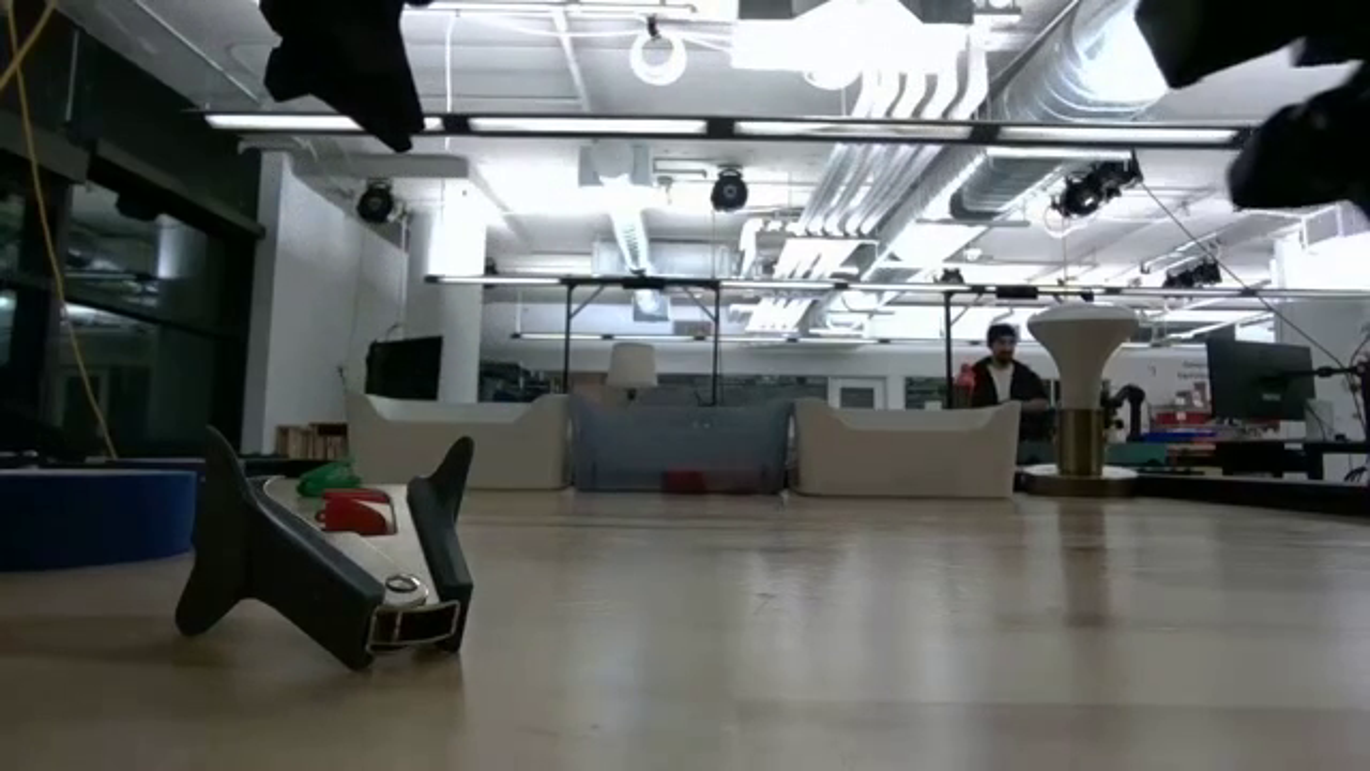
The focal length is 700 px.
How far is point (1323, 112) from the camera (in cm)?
25.7
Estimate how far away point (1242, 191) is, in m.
0.298
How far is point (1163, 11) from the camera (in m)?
0.249
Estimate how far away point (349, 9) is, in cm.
38.3
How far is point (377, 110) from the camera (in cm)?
43.5
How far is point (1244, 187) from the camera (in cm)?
29.6
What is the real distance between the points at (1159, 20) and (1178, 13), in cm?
1.3
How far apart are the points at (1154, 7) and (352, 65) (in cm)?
38.6
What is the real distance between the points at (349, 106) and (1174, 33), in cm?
42.1
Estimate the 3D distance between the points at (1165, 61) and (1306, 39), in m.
0.047
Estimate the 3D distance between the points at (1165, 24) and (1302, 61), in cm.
5.4
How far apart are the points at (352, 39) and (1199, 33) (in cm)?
39.5
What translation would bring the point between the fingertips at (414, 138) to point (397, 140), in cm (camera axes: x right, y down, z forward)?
-1.3, -0.1, 0.7
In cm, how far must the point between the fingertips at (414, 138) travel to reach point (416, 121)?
1.9
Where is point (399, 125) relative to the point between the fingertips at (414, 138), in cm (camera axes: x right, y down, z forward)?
-1.3, -1.1, 0.9
